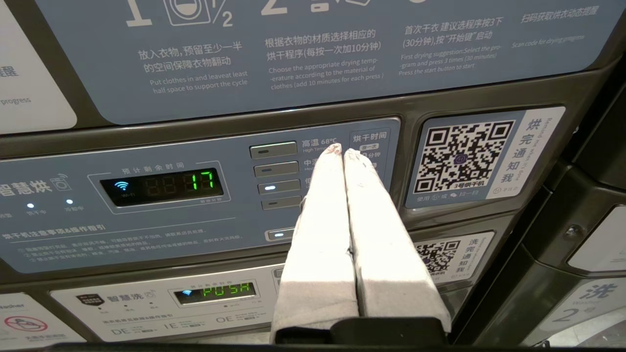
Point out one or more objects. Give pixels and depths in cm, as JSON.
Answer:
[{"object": "control panel", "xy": [195, 195], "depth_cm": 25.0}]

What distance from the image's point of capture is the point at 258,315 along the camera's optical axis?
0.392 metres

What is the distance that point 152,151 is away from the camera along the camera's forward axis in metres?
0.218

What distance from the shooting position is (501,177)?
0.294 m

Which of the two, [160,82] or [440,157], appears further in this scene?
[440,157]

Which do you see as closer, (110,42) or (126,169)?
(110,42)

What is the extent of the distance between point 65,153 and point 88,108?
0.140ft

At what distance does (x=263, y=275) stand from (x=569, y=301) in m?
0.498

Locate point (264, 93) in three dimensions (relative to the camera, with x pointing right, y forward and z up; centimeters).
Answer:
(-3.1, 20.2, 5.5)

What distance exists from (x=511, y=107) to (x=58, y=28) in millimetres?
295

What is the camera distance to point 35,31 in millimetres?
164

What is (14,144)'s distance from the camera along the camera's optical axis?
0.664ft

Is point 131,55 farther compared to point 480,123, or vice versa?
point 480,123

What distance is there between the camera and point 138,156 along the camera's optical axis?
0.721 ft

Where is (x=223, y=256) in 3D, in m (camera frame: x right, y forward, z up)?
(-0.087, 0.307, -0.075)

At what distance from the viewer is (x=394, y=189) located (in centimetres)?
28.6

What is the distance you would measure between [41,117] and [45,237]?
0.398 ft

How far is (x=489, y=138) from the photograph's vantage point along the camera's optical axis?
0.258 meters
